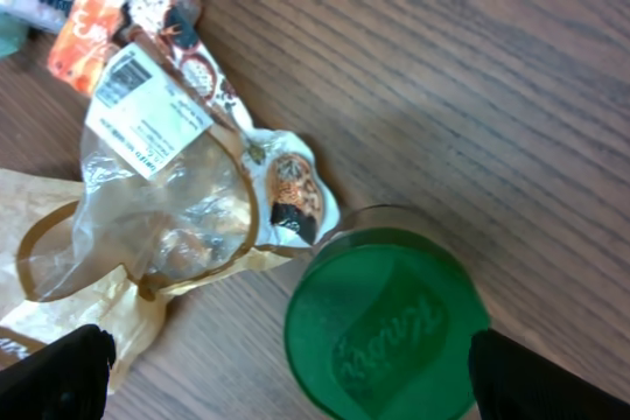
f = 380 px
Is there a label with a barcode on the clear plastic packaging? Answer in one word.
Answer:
Yes
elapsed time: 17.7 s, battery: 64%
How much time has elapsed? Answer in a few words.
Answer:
17.7 seconds
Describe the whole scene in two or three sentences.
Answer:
A jar with a round green lid marked Knorr stands on a wooden surface, seen from above. Beside it are crumpled food wrappers, including clear plastic with a white label and some tan packaging. Two dark gripper fingers show at the lower left and right edges.
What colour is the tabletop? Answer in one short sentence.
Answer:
The tabletop is brown.
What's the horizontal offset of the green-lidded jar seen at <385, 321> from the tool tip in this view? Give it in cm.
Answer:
I'd say 2.7 centimeters to the right.
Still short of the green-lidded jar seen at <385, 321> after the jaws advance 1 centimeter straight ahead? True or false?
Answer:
true
